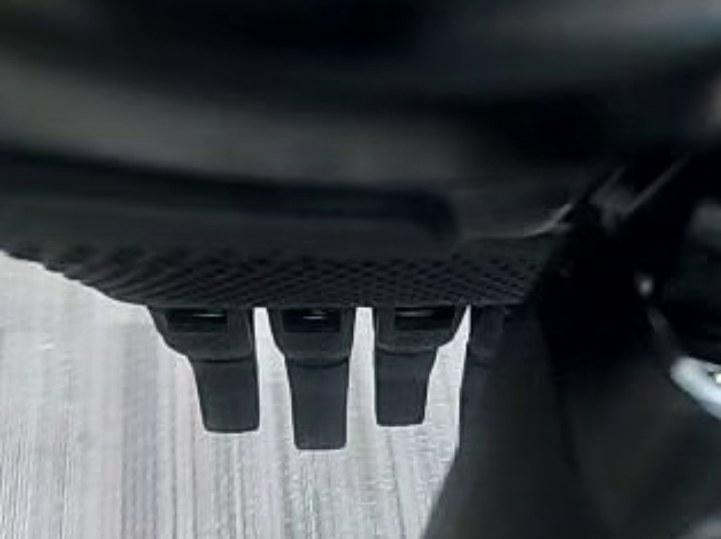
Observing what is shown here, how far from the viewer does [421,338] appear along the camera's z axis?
0.373 feet

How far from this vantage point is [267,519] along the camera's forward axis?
53.8 centimetres

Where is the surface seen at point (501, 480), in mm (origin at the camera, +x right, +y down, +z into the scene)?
(14, 21, 67)

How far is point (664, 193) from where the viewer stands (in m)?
0.06

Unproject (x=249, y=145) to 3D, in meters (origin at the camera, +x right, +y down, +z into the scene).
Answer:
(-0.009, -0.010, 0.059)

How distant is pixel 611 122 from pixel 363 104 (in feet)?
0.06

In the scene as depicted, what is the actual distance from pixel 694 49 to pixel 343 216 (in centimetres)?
2.9

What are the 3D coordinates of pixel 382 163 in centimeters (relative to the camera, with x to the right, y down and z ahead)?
(0.2, -0.8, 5.9)

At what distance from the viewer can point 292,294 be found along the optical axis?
8.7 centimetres

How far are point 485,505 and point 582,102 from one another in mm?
40

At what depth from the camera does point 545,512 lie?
63 mm

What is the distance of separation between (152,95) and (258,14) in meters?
0.01

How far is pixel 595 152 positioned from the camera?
5.8cm

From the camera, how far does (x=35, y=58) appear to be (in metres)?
0.06

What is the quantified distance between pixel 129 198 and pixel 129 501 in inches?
21.13

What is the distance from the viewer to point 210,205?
62mm

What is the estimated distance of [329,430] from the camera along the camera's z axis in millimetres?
169
